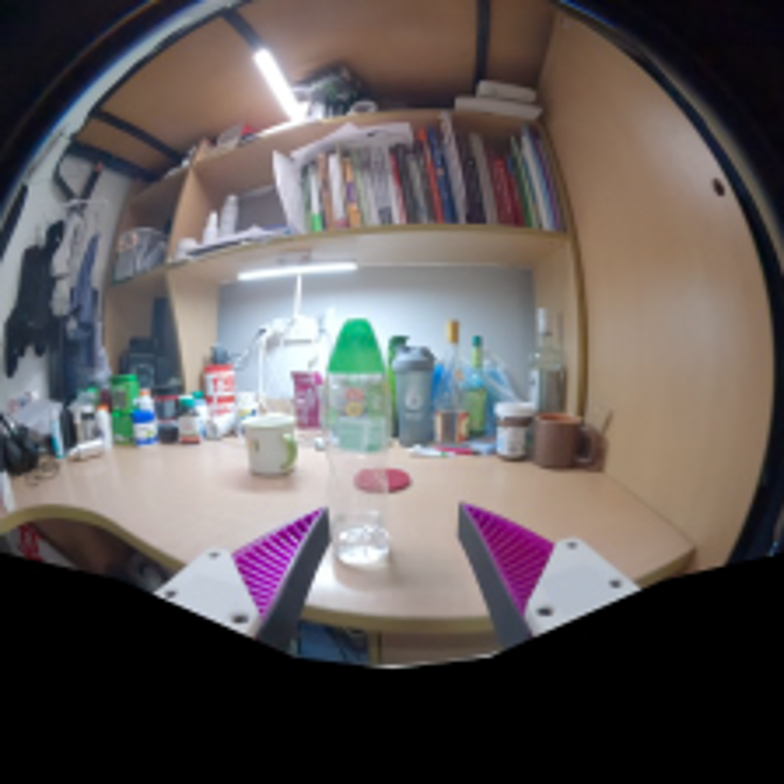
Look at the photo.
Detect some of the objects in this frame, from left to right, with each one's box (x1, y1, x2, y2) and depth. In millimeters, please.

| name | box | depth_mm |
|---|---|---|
| white mug | [242, 413, 298, 476] | 468 |
| clear bottle | [326, 318, 388, 567] | 244 |
| book | [343, 154, 364, 228] | 579 |
| red coaster | [354, 469, 410, 494] | 475 |
| gray shaker bottle | [392, 346, 434, 448] | 637 |
| book | [427, 126, 458, 224] | 534 |
| clear bottle | [434, 318, 469, 444] | 636 |
| book | [441, 112, 466, 224] | 510 |
| book | [455, 133, 486, 224] | 536 |
| clear bottle | [462, 336, 486, 438] | 678 |
| clear bottle | [528, 308, 567, 413] | 596 |
| brown mug | [532, 413, 602, 469] | 479 |

